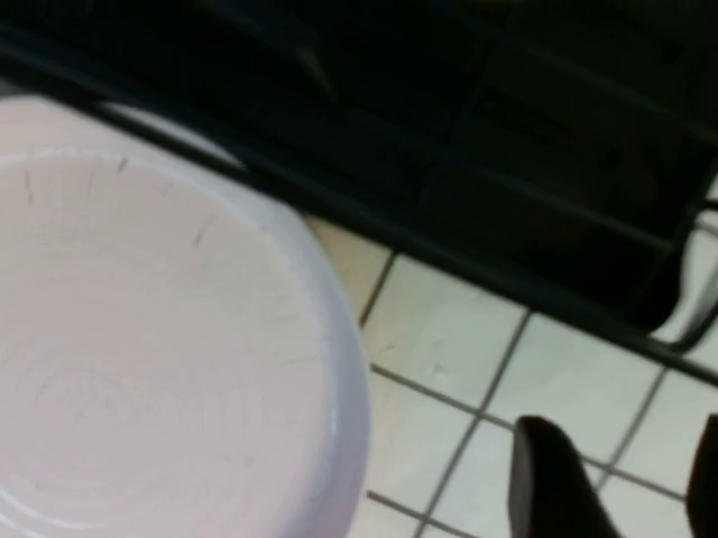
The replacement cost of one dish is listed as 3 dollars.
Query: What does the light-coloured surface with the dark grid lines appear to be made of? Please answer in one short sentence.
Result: It appears to be made of tiles.
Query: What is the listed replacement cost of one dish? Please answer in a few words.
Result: 3 dollars
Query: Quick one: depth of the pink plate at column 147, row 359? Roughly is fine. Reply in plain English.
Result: It's about 25 cm away.
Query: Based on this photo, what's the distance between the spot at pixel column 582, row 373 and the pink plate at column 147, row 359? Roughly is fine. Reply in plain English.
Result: ~16 cm
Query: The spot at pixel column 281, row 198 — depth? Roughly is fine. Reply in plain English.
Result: Close to 23 cm.
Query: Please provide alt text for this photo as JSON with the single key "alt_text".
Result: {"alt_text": "A pale, round, plate-like object beside a black rack-like structure on a white tiled surface, with dark gripper fingers at the lower right."}
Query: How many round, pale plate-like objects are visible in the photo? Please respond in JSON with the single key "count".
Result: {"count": 1}
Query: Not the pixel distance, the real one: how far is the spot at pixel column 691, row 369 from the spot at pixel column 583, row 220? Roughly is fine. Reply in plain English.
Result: About 8 cm, straight-line.
